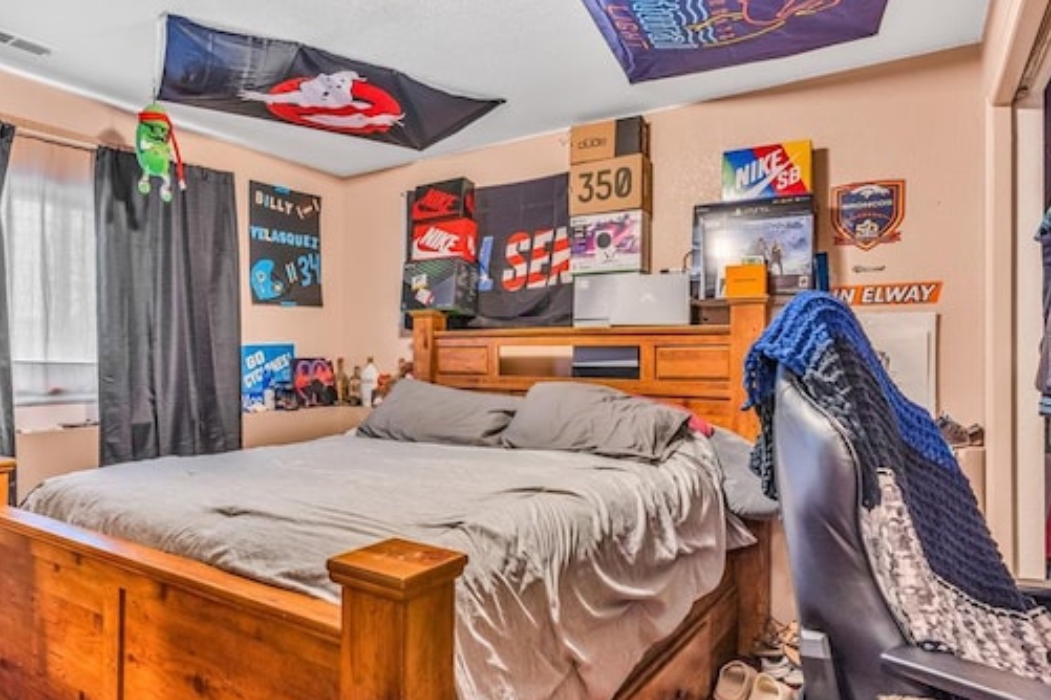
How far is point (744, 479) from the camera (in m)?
2.441
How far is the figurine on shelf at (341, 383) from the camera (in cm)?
416.0
